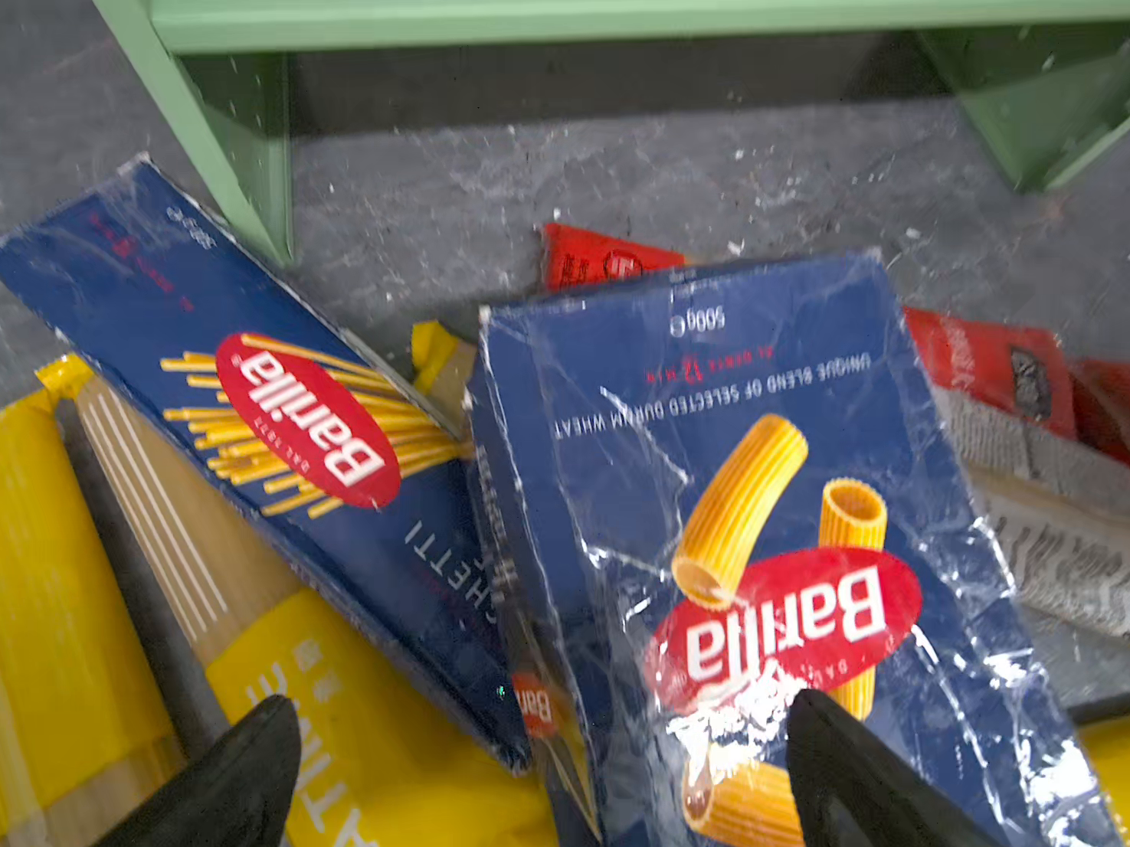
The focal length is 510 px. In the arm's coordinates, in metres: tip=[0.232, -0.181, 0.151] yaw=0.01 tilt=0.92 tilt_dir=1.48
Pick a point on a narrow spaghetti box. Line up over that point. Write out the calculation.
Narrow spaghetti box: at (255, 430)
Where the gripper would land: (506, 717)
Offset right in the image ≈ -0.095 m
Offset up in the image ≈ 0.089 m
Image right, in the arm's axes = (cos(yaw), sin(yaw)) = (cos(0.01), sin(0.01)) = (1.000, 0.010)
Image up, in the arm's axes = (-sin(yaw), cos(yaw)) = (-0.010, 1.000)
Move = offset right × image right + offset up × image up = -0.095 × (1.000, 0.010) + 0.089 × (-0.010, 1.000) = (-0.096, 0.088) m
New position = tip + move = (0.232, -0.181) + (-0.096, 0.088) = (0.136, -0.093) m
Distance to move = √((-0.096)² + 0.088²) = 0.130 m
Lined up before moving (within 0.02 m)? 0.130 ≥ 0.02, so no
